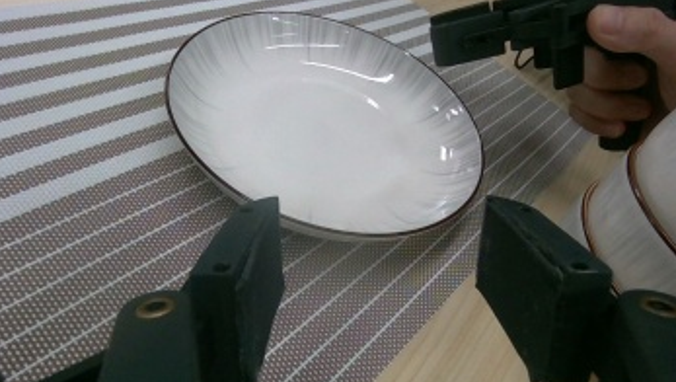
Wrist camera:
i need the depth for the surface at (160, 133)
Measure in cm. It's roughly 23.1cm from the lens.
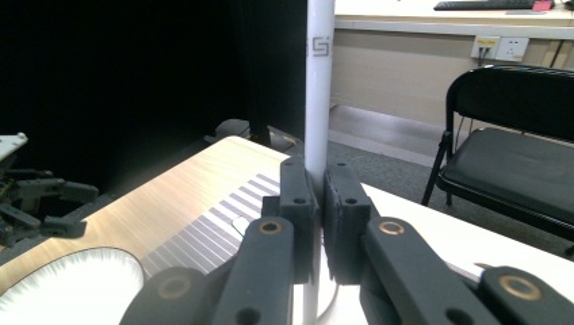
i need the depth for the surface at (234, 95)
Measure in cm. It's roughly 180.3cm from the lens.
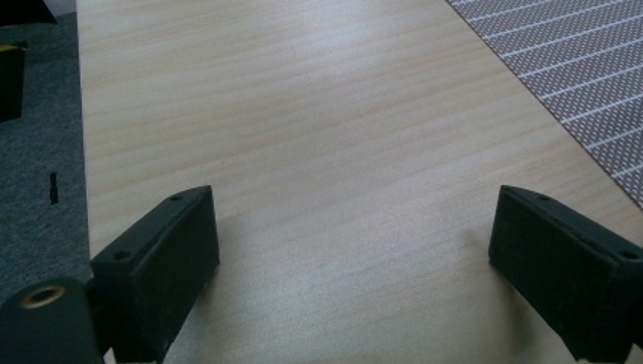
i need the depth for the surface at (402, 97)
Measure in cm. It's roughly 13.2cm from the lens.
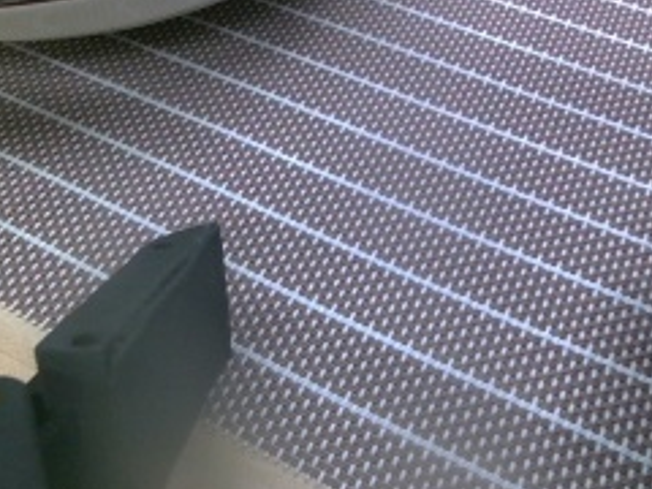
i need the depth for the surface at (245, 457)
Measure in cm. It's roughly 9.8cm from the lens.
